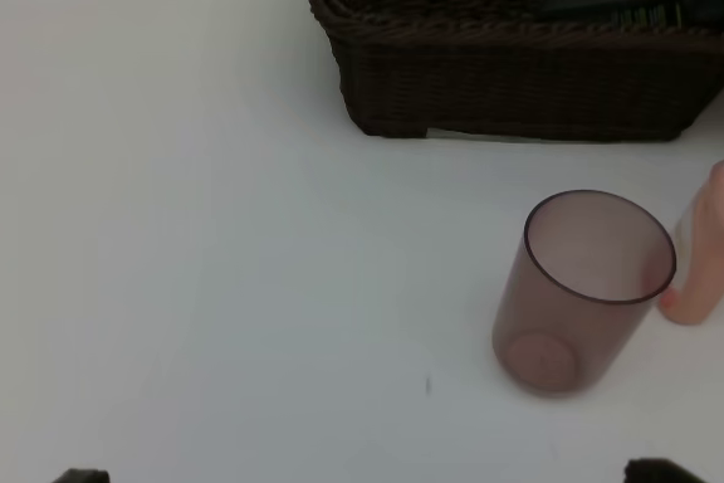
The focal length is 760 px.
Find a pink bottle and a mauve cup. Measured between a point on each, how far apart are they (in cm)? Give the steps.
Pink bottle: at (709, 228), depth ≈ 42.1 cm
Mauve cup: at (595, 259), depth ≈ 41.2 cm
Offset across the image ≈ 6.7 cm
Depth offset = 42.1 - 41.2 = 0.9 cm
Distance = sqrt(offset across the image^2 + depth offset^2) = sqrt(6.7^2 + 0.9^2) = 6.8 cm
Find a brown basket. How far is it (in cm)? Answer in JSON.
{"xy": [466, 64], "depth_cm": 48.8}
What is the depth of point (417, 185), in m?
0.54
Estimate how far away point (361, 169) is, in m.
0.55
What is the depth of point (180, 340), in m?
0.45
